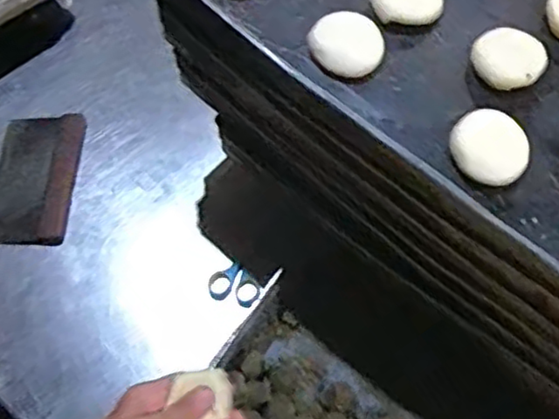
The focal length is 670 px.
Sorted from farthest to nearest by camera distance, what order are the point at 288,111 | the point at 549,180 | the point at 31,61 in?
the point at 31,61
the point at 288,111
the point at 549,180

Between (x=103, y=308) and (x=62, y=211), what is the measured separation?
5.97 inches

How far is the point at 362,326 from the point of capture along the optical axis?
77.7cm

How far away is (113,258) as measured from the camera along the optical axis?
33.57 inches

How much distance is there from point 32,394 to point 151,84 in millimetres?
460

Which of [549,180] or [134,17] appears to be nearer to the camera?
[549,180]

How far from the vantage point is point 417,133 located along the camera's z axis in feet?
2.01

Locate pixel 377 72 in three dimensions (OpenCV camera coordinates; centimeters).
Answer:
(9.5, -13.2, 64.1)

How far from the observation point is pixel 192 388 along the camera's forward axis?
23.54 inches

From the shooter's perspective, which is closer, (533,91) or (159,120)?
(533,91)

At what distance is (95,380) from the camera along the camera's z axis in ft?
2.56

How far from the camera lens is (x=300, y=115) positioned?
0.65 meters

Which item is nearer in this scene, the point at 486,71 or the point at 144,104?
the point at 486,71

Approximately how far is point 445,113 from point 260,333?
0.33 metres

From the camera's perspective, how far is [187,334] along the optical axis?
799mm

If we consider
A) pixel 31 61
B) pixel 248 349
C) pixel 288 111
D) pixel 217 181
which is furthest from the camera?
pixel 31 61

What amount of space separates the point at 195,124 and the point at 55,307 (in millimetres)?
303

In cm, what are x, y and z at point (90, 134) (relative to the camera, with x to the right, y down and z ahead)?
(-26.3, -10.4, 94.7)

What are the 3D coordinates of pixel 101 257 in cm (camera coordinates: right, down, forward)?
(-22.3, 6.0, 85.4)

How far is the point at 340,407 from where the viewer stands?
0.74m

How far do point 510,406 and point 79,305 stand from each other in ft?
1.67

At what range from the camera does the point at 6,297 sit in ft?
2.76

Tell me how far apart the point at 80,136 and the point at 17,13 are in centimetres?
20.7
